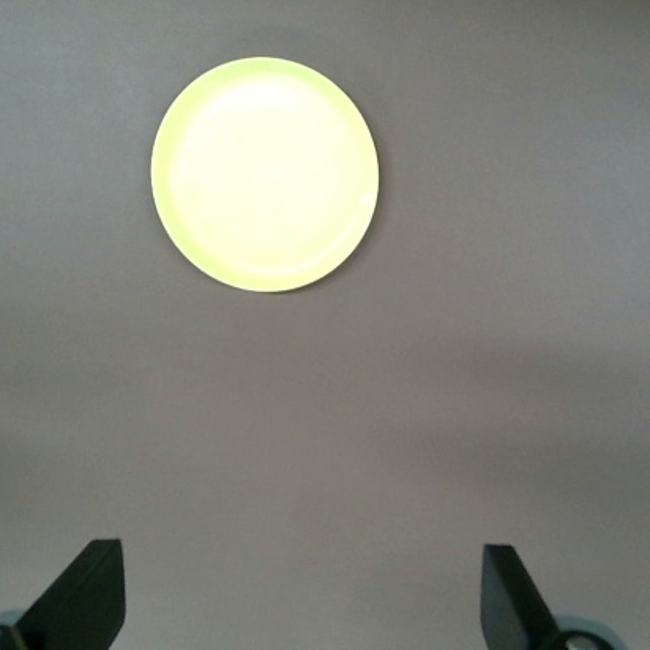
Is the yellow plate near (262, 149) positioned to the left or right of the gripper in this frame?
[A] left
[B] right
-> A
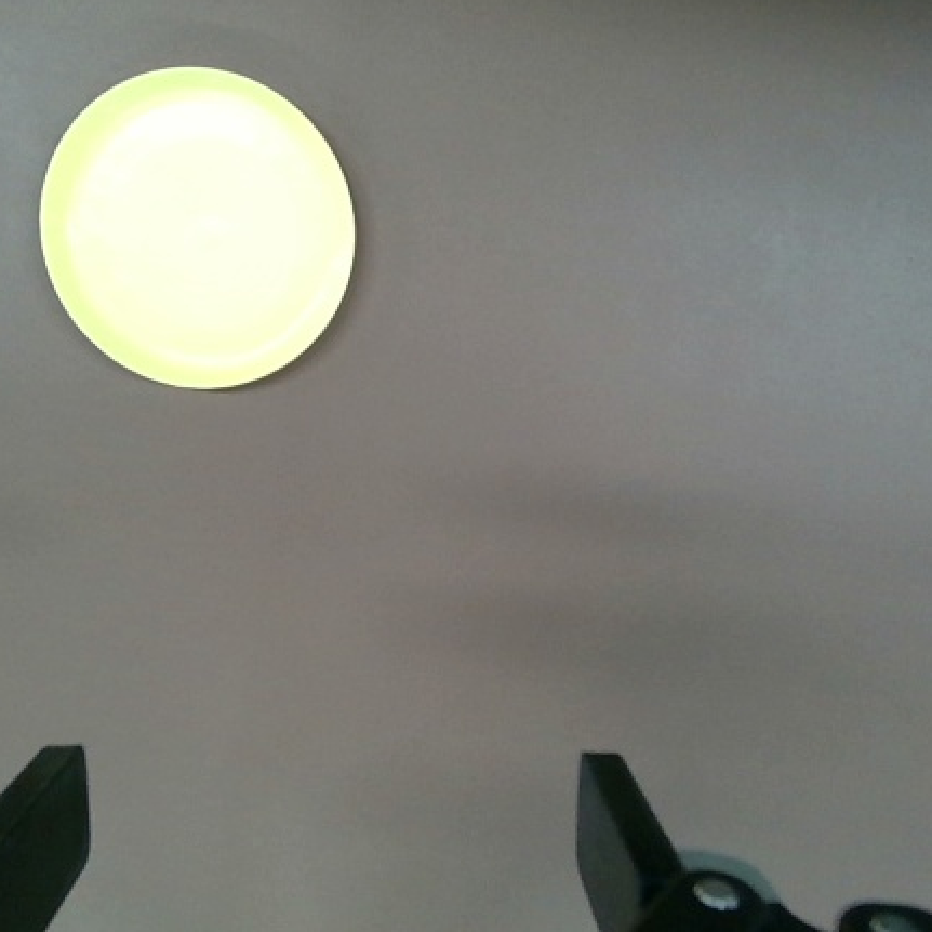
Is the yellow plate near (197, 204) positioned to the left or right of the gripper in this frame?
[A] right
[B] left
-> B
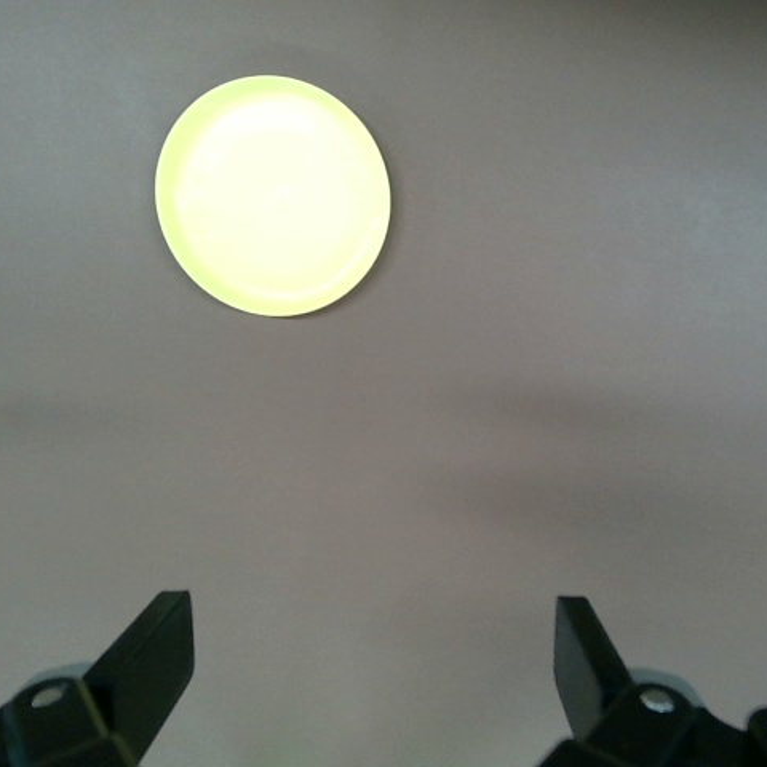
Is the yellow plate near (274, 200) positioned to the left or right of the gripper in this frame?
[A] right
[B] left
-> B
